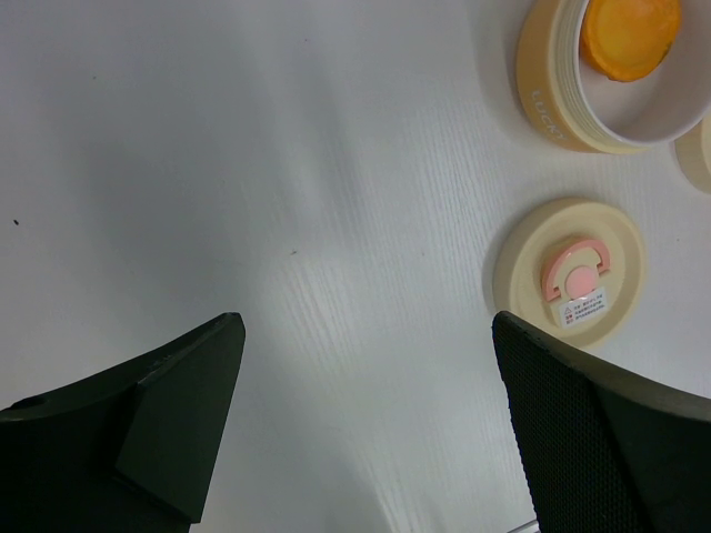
Prompt: Operator question: is the lid seen at x=571, y=265 to the gripper's left in this view?
Response: no

Prompt: Determine if the end effector, advanced 20 centimetres along its pointing direction, would still be short of the lid seen at x=571, y=265.
Response: no

Prompt: Does the end effector have to travel left to line up with the pink handle?
Response: no

Prompt: how much further forward from the fingertips to the pink handle
Reply in plain English.
Response: The fingertips would draw level with the pink handle after a forward move of 10.2 centimetres.

